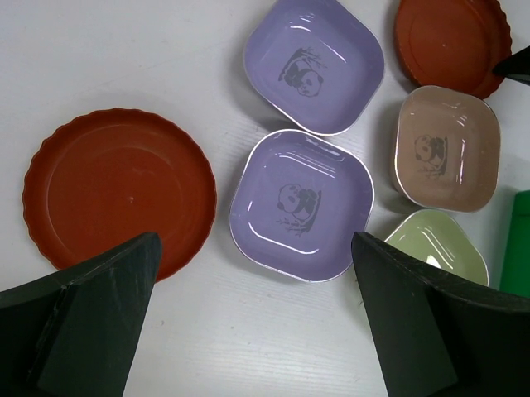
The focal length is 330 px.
If this photo were printed on thin paper, held up to a light and viewed from the back, on which side would the olive green plate near (429, 236) be: left or right? -> left
Which direction, right or left, would a camera pan that heads toward the olive green plate near (429, 236)? -> right
